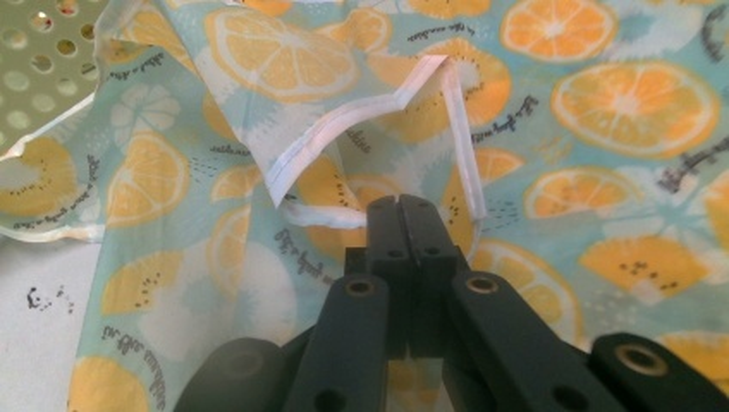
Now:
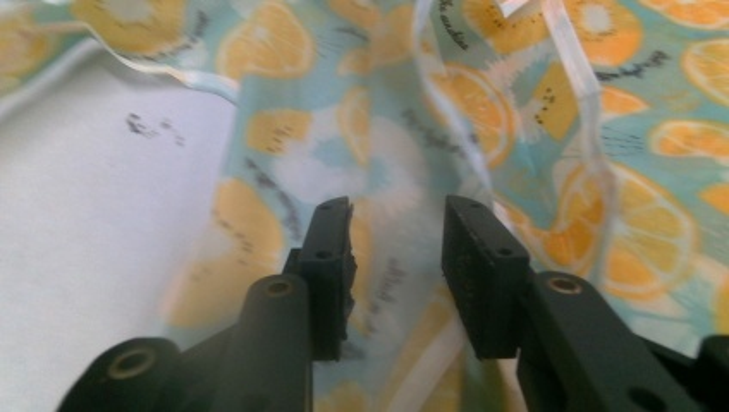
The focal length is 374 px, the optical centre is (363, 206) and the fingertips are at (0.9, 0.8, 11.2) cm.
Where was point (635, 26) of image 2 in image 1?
[503, 74]
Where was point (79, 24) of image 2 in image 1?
out of view
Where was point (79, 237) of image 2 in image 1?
out of view
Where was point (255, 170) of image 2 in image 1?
[117, 337]
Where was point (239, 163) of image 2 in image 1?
[97, 337]
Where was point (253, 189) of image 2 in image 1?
[114, 361]
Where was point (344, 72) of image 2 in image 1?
[217, 199]
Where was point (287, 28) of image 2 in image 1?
[157, 160]
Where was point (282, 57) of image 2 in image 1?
[150, 195]
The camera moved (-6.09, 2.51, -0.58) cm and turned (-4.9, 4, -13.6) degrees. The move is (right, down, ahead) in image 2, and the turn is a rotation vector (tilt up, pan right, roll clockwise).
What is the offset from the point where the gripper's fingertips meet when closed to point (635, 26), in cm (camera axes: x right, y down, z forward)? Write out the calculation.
Same point in image 1: (503, 74)
Lens distortion: small
Corrected for the turn = (503, 74) rotated by (4.9, -4, 13.6) degrees = (509, 75)
Shift in x = 509 - 635 = -126 px
Pixels from centre = 509 - 363 = 146 px
Depth = (focal length * move right - pixels from centre * move ahead) / shift = (374 * (-6.09) - 146 * (-0.58)) / (-126) = (-2277.66 - (-84.68)) / (-126) = -2192.98 / (-126) = 17.4 cm
Right of the camera ~ 12.8 cm
Down from the camera ~ -8.5 cm
From the fingertips = (right, down, depth) - fingertips = (12.8, -8.5, 17.4) - (0.9, 0.8, 11.2) = (11.9, -9.3, 6.2) cm
Would closing now pinch that exact spot? no
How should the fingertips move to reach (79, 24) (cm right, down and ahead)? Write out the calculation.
Same point in image 1: out of view, so can't triangulate
Depth ~ 16.2 cm
Right of the camera ~ -12.4 cm
Down from the camera ~ -8.0 cm
From the fingertips = (right, down, depth) - fingertips = (-12.4, -8.0, 16.2) - (0.9, 0.8, 11.2) = (-13.3, -8.8, 5.0) cm
Would closing now pinch that exact spot? no
